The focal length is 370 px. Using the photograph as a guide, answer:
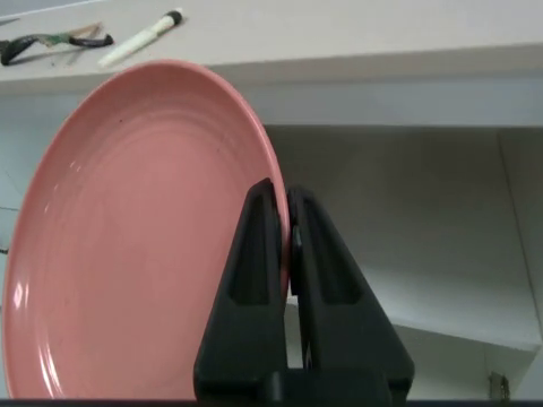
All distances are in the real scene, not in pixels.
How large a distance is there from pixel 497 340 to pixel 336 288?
0.480 metres

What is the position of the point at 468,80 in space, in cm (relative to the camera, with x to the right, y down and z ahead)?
(13.7, -8.6, 26.2)

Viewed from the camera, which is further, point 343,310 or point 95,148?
point 95,148

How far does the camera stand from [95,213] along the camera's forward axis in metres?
0.175

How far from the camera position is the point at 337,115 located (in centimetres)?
31.9

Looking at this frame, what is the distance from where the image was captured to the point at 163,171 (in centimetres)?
15.9

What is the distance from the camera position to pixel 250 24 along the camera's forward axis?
1.393 ft

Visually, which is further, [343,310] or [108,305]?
[108,305]

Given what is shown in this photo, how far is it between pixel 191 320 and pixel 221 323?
0.076 m

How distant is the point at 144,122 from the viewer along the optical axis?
0.162 metres

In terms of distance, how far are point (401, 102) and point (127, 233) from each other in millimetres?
229

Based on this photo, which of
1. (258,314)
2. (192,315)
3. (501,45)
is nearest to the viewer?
(258,314)

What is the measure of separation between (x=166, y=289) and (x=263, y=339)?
93 mm

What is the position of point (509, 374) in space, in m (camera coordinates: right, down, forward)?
(0.349, 0.252, 0.554)

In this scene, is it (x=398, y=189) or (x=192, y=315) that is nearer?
(x=192, y=315)

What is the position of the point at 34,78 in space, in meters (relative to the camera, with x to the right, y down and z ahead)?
(-0.261, -0.138, 0.394)

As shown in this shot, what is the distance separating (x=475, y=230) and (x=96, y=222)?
23.02 inches

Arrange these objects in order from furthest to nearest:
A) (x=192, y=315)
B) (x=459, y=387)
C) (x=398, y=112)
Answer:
1. (x=459, y=387)
2. (x=398, y=112)
3. (x=192, y=315)

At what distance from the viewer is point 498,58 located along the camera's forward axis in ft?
0.802

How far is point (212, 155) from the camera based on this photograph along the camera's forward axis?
0.145 metres

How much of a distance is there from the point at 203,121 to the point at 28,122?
43.8 cm

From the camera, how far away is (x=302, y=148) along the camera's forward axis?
850 mm

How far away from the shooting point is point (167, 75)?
145 millimetres
